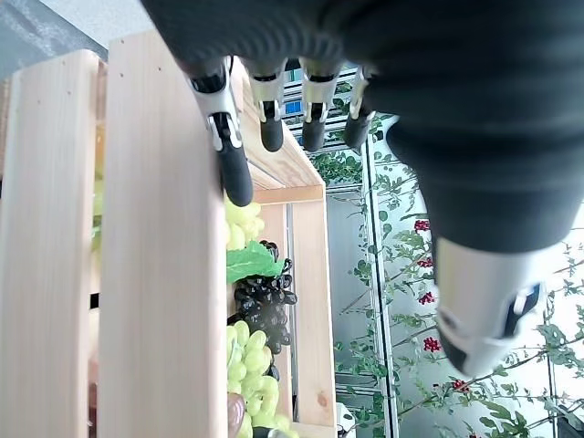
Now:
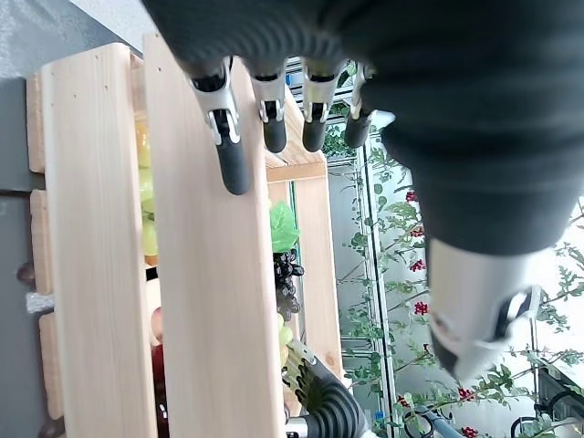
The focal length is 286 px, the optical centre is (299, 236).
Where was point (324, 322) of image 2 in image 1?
[317, 356]
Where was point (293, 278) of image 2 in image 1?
[285, 307]
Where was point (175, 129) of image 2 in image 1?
[130, 135]
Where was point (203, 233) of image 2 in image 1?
[148, 251]
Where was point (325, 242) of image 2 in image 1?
[320, 269]
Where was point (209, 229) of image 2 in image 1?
[154, 247]
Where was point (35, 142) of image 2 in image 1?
out of view
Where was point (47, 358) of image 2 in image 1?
out of view
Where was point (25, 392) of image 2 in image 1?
out of view
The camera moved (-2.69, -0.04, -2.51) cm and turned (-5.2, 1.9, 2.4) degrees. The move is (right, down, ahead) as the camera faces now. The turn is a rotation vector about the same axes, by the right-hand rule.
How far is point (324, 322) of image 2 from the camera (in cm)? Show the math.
Same point in image 1: (317, 356)
Lens distortion: small
Corrected for the turn = (317, 356) rotated by (5.2, -1.9, -2.4) degrees = (311, 326)
Parallax in x = 311 - 324 = -13 px
Pixels from centre = 311 - 299 = 12 px
Depth = (focal length * move right - pixels from centre * move ahead) / parallax = (286 * (-2.69) - 12 * (-2.51)) / (-13) = (-769.34 - (-30.12)) / (-13) = -739.22 / (-13) = 56.9 cm
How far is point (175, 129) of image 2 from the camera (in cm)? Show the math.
Same point in image 1: (130, 135)
Lens distortion: small
Corrected for the turn = (130, 135) rotated by (5.2, -1.9, -2.4) degrees = (105, 110)
Parallax in x = 105 - 175 = -70 px
Pixels from centre = 105 - 299 = -194 px
Depth = (focal length * move right - pixels from centre * move ahead) / parallax = (286 * (-2.69) - (-194) * (-2.51)) / (-70) = (-769.34 - 486.94) / (-70) = -1256.28 / (-70) = 17.9 cm
